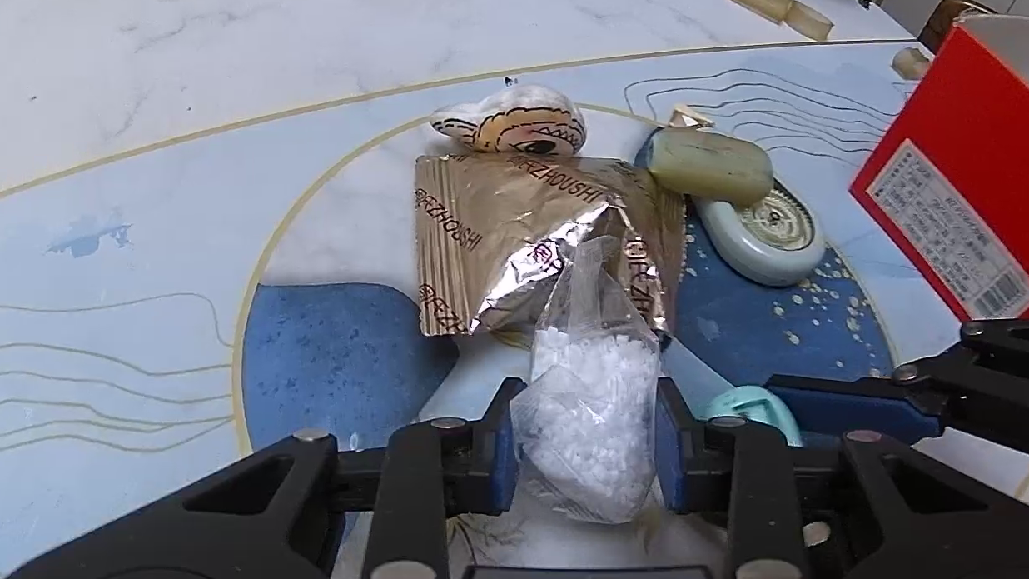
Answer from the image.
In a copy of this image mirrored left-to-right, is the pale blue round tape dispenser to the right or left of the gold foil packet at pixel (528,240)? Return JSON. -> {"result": "left"}
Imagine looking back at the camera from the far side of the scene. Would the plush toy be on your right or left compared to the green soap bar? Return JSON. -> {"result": "right"}
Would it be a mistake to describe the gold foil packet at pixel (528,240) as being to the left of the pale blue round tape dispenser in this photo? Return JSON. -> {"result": "no"}
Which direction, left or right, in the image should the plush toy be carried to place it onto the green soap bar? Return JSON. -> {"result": "right"}
